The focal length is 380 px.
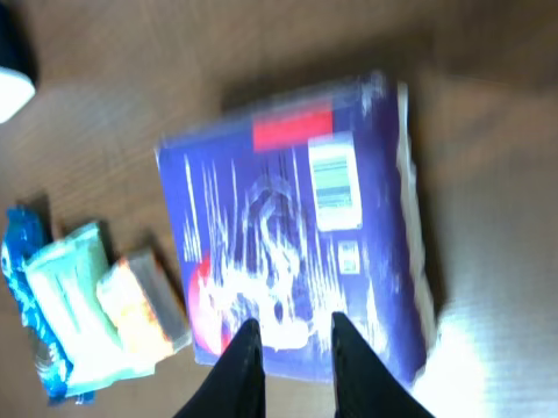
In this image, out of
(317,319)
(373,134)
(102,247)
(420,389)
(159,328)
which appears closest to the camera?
(373,134)

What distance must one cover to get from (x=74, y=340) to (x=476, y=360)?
289mm

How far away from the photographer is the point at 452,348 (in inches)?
7.56

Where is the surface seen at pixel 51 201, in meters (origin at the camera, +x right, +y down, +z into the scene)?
(-0.209, -0.007, 0.349)

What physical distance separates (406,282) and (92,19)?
0.287m

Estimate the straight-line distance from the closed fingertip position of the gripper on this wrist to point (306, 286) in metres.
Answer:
0.071

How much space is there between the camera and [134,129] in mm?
279

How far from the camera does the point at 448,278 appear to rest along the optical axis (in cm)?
18.7

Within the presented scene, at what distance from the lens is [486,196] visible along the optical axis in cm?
17.2

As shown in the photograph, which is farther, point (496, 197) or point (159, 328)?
point (159, 328)

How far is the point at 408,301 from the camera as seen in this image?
0.504ft

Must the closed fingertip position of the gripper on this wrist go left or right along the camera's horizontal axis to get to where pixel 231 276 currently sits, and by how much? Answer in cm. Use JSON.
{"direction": "left", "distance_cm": 2.4}

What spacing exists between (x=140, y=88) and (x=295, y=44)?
12.5 centimetres

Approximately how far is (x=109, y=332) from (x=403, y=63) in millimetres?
275

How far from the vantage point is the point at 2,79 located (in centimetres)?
30.3

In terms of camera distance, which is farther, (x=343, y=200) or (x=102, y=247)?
(x=102, y=247)

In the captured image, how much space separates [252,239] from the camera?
0.175 m

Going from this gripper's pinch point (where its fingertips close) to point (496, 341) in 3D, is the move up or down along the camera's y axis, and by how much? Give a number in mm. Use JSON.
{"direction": "down", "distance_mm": 30}

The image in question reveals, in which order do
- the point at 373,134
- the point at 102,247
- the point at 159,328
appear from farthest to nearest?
the point at 102,247 → the point at 159,328 → the point at 373,134

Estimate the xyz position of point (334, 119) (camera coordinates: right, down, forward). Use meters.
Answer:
(0.022, -0.036, 0.149)

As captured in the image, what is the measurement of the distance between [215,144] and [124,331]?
181 millimetres

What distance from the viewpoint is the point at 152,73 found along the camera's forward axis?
10.25 inches

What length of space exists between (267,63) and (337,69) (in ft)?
0.141

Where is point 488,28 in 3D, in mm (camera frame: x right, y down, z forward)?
(91, -79, 161)

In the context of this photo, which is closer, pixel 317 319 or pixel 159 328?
pixel 317 319

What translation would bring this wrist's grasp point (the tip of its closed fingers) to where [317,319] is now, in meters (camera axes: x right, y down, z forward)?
(0.016, 0.014, 0.071)

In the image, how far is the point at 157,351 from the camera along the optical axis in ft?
0.890
